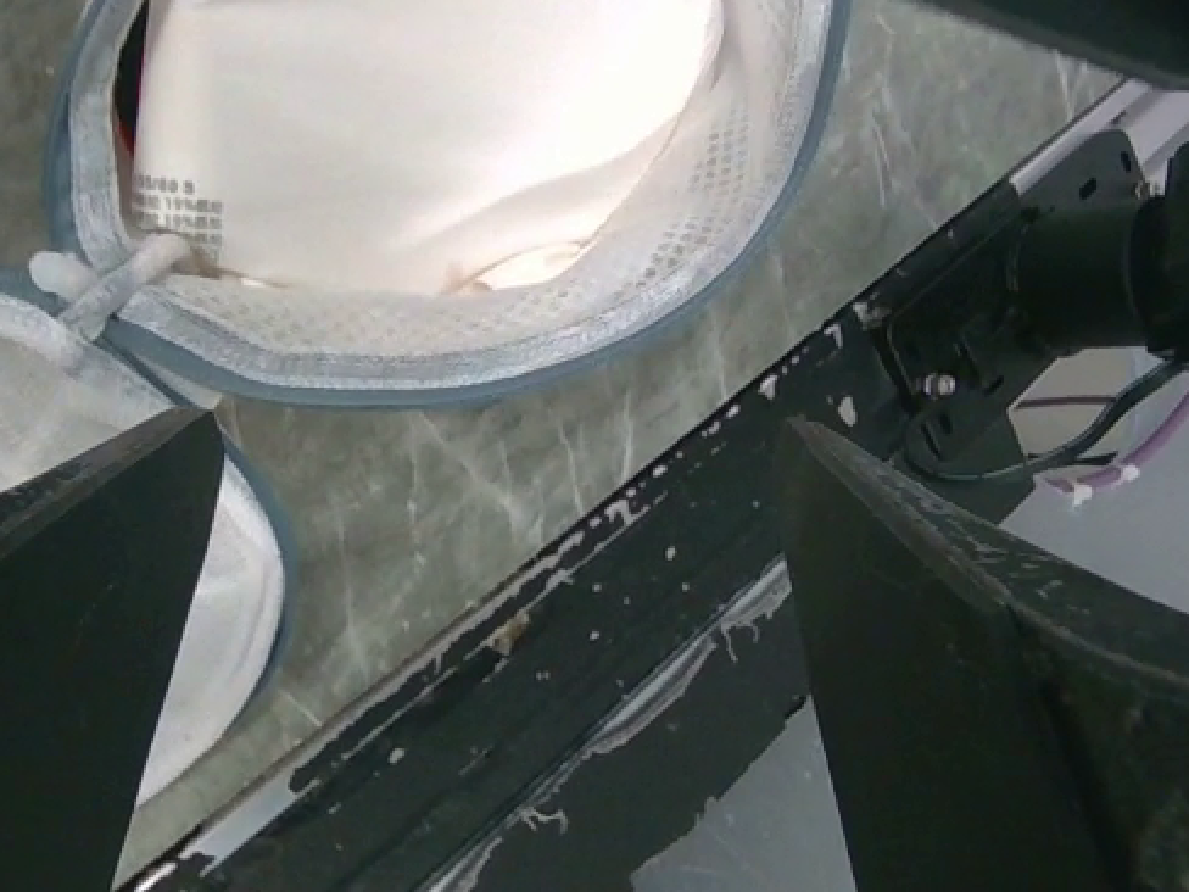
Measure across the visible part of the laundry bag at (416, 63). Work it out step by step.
Actual span: about 16.8 cm
Edges: (69, 63), (836, 63)
Apparent span = 836 - 69 = 767 px
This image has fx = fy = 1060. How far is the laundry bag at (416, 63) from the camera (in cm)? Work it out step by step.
Depth = focal length * actual span / apparent span = 1060 * 16.8 / 767 = 23.2 cm
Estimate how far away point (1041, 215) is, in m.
0.466
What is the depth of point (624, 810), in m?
0.360
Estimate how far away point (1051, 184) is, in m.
0.491
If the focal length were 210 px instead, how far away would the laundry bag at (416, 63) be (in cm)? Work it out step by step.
Depth = focal length * actual span / apparent span = 210 * 16.8 / 767 = 4.6 cm
